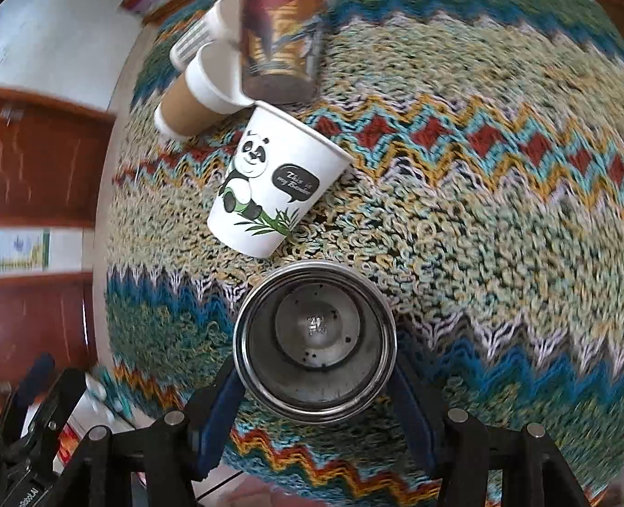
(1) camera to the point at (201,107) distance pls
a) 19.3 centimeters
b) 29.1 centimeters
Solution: a
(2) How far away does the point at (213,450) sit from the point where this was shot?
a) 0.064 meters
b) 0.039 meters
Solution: a
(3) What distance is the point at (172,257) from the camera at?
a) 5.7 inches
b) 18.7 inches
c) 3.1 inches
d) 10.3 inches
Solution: d
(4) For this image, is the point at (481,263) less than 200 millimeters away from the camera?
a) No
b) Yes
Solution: b
